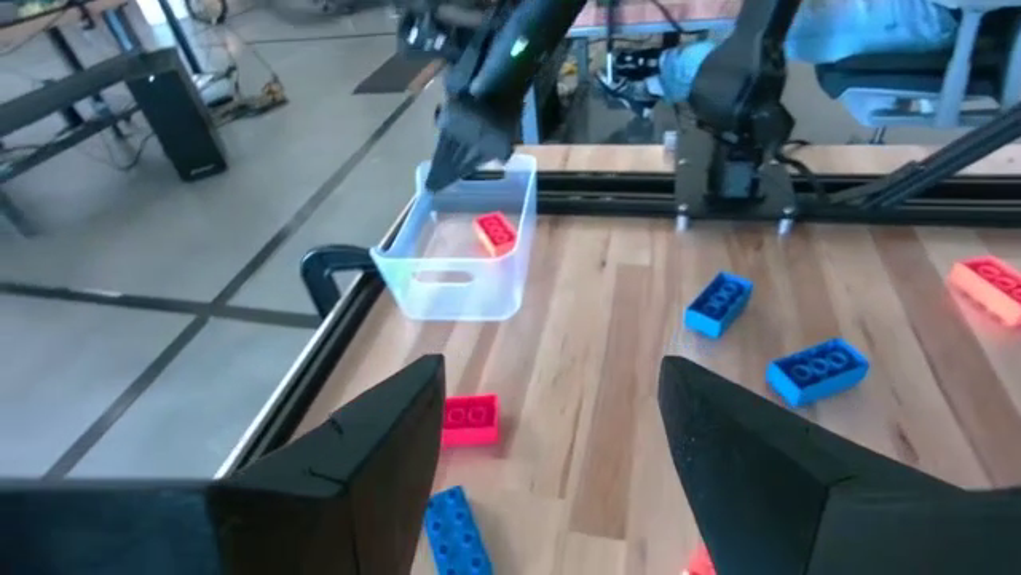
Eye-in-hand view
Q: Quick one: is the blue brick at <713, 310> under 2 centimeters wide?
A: No
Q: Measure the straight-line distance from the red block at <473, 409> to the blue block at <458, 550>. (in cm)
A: 10.5 centimeters
